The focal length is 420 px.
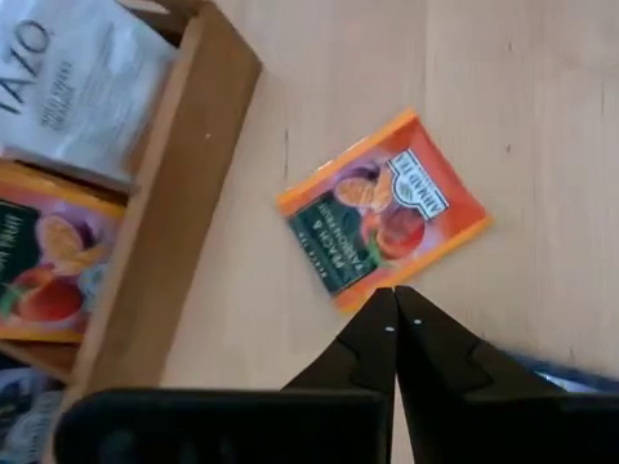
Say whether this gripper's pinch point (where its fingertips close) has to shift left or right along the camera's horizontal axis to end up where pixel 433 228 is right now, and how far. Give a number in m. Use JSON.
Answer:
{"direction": "right", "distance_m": 0.034}

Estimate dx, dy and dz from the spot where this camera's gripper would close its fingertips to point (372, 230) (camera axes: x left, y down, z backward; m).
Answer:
(-0.008, -0.021, -0.074)

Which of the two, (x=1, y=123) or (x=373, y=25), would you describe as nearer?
(x=1, y=123)

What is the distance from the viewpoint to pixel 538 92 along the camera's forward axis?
0.570 feet

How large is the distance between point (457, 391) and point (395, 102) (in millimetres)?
160

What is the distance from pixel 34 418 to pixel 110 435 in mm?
185

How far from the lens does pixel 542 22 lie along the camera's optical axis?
0.177 metres

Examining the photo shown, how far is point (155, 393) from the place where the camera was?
0.120ft

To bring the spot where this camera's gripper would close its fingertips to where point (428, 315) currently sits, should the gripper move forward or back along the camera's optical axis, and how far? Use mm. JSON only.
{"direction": "back", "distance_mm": 23}

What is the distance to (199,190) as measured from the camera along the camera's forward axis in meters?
0.194

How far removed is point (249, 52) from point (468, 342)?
0.174 m

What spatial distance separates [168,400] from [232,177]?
0.594 feet

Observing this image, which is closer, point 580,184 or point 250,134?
point 580,184

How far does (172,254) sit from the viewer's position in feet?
0.616

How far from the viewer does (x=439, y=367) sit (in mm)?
63

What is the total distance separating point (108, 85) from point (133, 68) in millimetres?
12

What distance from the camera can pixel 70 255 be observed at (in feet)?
0.582

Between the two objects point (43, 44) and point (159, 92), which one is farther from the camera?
point (159, 92)

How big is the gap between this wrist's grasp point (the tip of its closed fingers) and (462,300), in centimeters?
7.9

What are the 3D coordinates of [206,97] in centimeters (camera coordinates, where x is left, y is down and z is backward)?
(4.3, -5.7, -18.1)

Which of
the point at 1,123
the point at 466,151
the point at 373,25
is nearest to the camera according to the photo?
the point at 1,123

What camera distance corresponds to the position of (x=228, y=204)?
0.208 m

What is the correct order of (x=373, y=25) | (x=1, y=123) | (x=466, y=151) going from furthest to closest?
(x=373, y=25), (x=466, y=151), (x=1, y=123)

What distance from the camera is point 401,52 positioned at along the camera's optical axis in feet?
0.636

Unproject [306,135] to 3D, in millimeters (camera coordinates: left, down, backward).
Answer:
(1, -46, -202)

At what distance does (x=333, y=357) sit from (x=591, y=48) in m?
0.185

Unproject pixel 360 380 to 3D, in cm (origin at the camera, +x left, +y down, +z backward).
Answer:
(-0.7, 2.1, -5.9)
